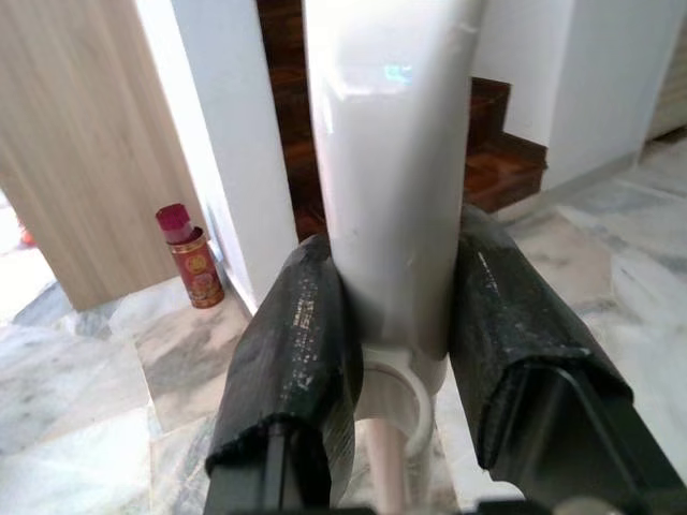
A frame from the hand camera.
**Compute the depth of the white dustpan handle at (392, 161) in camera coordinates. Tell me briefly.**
Somewhere near 58 mm.

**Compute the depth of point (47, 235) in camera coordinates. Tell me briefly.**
Somewhere near 1152 mm.

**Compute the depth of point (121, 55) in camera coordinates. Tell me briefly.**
Somewhere near 1037 mm.

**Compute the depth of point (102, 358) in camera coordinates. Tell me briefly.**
Somewhere near 1134 mm.

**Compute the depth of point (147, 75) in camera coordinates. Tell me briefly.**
Somewhere near 1084 mm.

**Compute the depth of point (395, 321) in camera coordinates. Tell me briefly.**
Somewhere near 68 mm.

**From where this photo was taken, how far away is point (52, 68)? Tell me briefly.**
981 mm.

